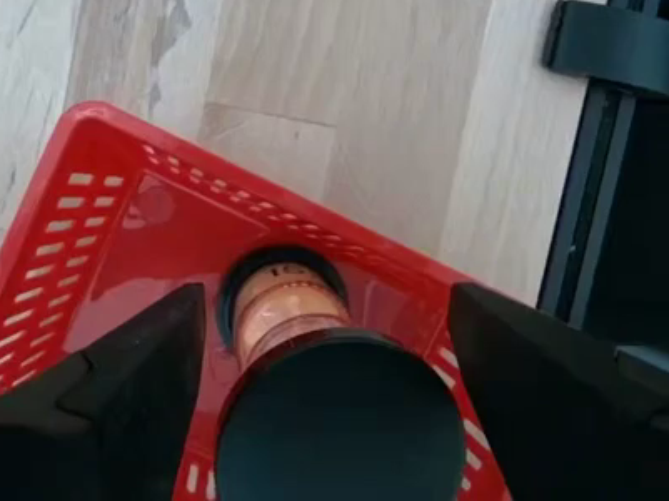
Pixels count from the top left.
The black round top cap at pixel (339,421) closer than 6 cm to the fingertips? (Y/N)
Y.
